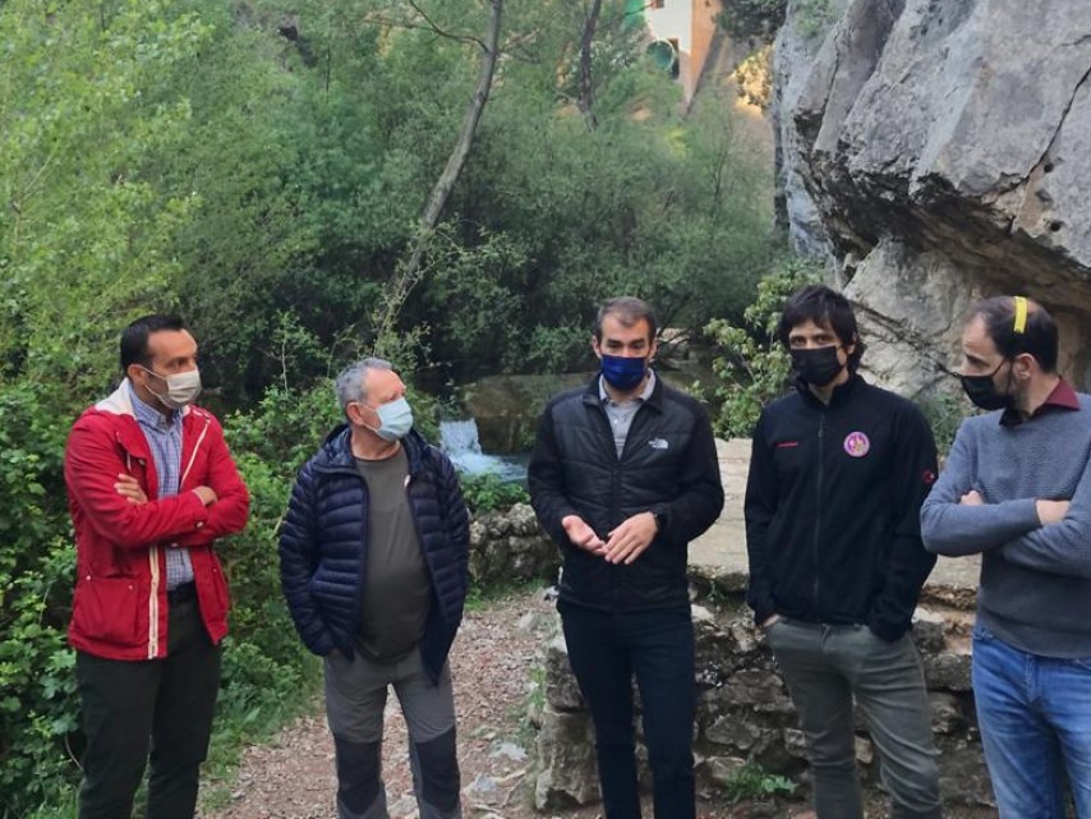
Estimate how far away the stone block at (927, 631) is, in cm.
386.5
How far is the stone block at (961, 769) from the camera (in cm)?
377.3
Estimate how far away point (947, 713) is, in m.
3.807
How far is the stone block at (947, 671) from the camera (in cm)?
381.8
